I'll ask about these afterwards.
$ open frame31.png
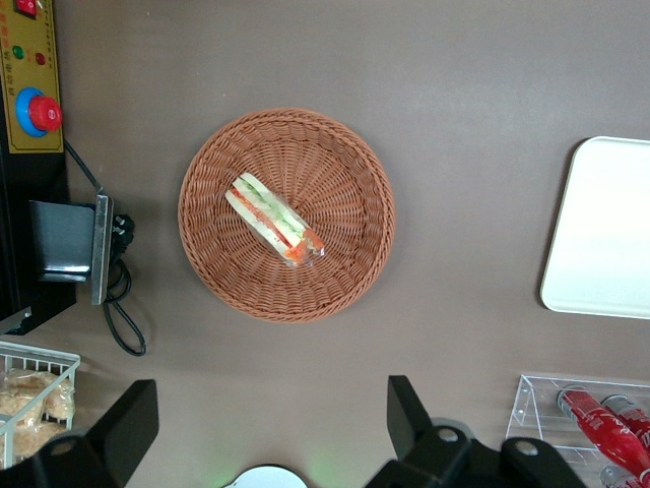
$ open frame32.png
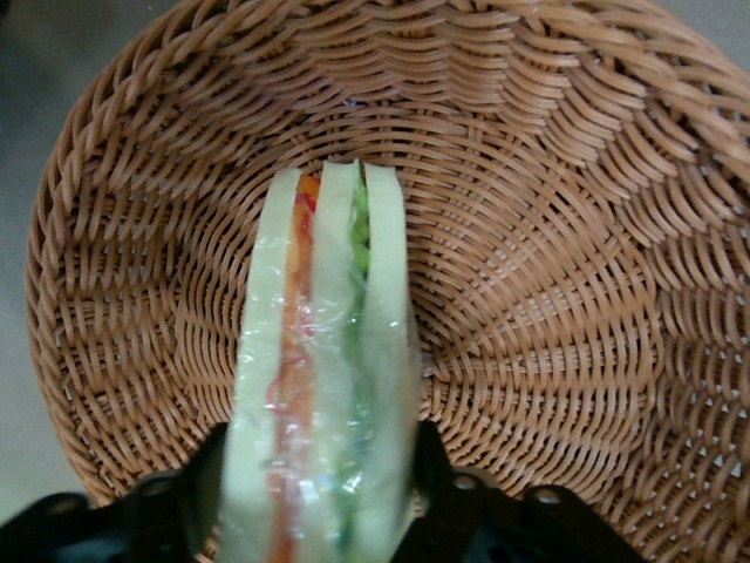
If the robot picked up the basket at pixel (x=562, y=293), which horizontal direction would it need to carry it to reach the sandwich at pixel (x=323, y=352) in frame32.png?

left

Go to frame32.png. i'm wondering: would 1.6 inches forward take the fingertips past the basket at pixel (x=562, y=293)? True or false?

True.

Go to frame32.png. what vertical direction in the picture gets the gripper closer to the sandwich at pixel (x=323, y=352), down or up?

up

